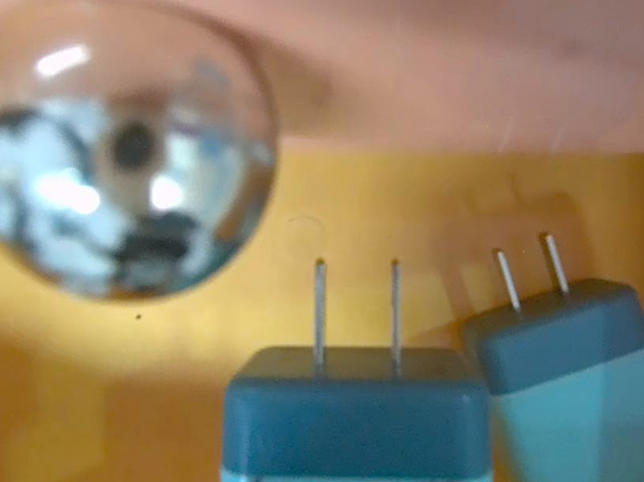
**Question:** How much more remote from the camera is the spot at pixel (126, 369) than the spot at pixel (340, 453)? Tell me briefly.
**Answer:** Something like 10 centimeters.

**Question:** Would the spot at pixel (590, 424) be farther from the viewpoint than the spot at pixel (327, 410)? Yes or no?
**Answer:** yes

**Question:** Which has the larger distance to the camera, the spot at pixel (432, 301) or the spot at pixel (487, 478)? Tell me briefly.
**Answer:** Probably the spot at pixel (432, 301).

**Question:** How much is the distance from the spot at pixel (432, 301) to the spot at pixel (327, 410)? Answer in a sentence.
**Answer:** I get 9 centimeters.

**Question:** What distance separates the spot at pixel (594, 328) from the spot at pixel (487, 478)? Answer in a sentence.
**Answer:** It comes to 8 centimeters.

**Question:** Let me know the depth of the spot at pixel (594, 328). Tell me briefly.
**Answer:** Somewhere near 14 centimeters.

